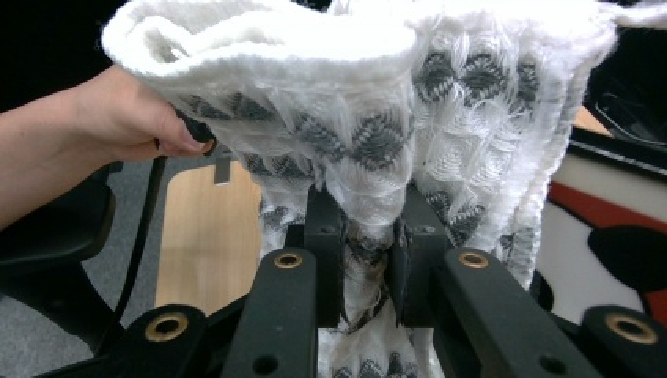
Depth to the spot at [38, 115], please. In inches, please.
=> approx. 8.8 in
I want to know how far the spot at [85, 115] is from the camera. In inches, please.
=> approx. 8.3 in
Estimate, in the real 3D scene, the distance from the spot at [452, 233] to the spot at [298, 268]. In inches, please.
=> approx. 1.9 in
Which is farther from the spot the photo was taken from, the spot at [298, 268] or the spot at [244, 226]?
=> the spot at [244, 226]
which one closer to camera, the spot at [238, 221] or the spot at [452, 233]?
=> the spot at [452, 233]
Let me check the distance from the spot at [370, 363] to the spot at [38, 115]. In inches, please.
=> approx. 10.1 in
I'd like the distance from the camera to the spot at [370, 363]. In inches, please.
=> approx. 3.9 in
